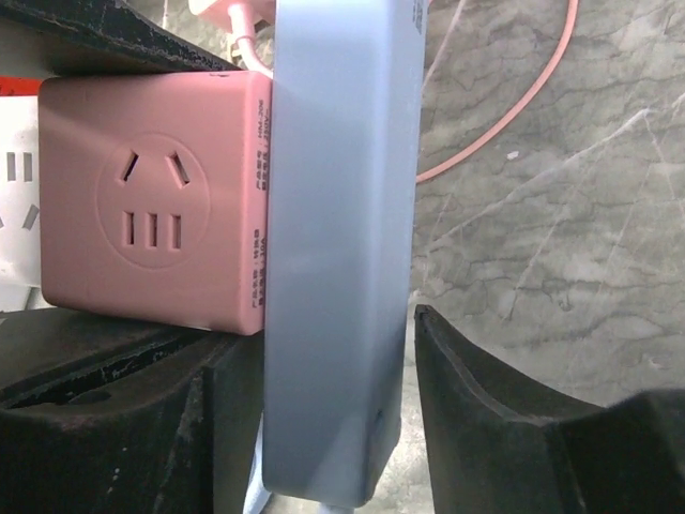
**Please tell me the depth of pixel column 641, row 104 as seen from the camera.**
about 15.8 cm

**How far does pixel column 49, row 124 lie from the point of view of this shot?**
about 11.2 cm

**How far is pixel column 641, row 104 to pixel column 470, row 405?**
about 14.5 cm

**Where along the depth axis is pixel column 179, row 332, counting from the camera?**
about 11.3 cm

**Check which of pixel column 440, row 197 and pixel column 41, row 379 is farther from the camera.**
pixel column 440, row 197

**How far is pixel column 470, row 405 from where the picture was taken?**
about 7.0 cm

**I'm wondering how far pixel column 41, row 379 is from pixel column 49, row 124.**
about 6.1 cm

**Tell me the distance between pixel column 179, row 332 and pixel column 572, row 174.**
about 14.4 cm

